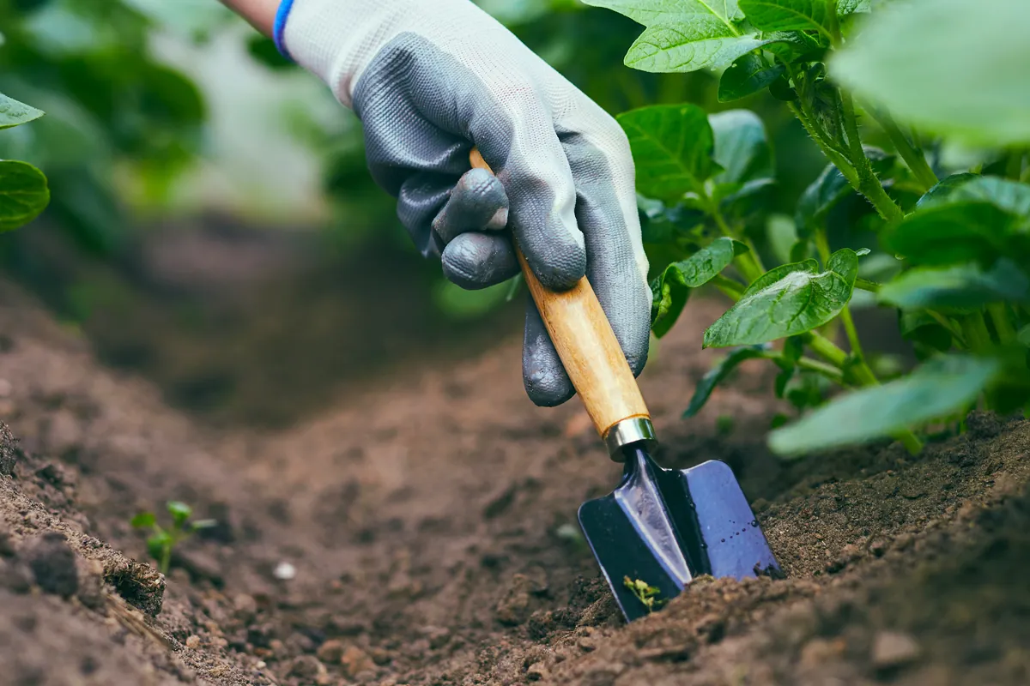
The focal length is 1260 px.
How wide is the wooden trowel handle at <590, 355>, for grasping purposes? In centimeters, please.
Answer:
I'd say 2.2 centimeters.
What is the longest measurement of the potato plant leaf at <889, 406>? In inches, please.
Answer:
I'd guess 2.7 inches.
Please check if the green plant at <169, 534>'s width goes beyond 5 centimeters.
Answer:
Nope
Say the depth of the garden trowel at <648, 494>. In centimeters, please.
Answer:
Depth: 46.7 centimeters.
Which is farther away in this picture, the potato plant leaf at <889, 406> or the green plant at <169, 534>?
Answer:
It's the green plant.
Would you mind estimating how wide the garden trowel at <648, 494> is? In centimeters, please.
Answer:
Approximately 5.2 centimeters.
